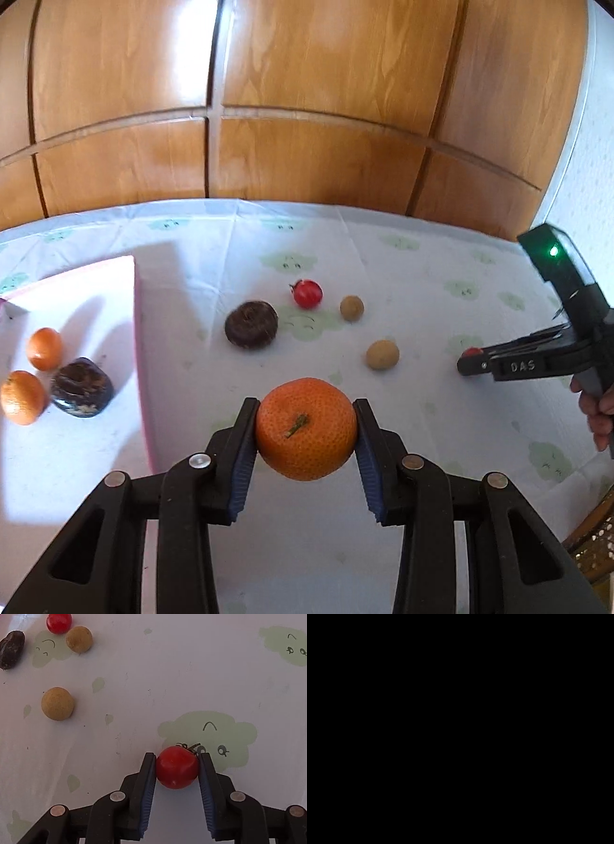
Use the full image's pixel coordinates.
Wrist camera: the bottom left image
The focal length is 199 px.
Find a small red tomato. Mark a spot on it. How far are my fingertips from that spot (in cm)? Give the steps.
Where the fingertips would meet: at (178, 760), depth ≈ 12.9 cm
Small red tomato: at (177, 768), depth ≈ 10.8 cm
Ahead = object depth − fingertip depth = 10.8 − 12.9 = -2.1 cm
Right of the fingertips ≈ -0.1 cm
Down from the fingertips ≈ -0.1 cm
Straight-line distance = √(ahead² + right² + down²) = √((-2.1)² + (-0.1)² + (-0.1)²) = 2.1 cm
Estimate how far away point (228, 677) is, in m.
0.146
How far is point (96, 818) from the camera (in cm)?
6.3
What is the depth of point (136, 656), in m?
0.156
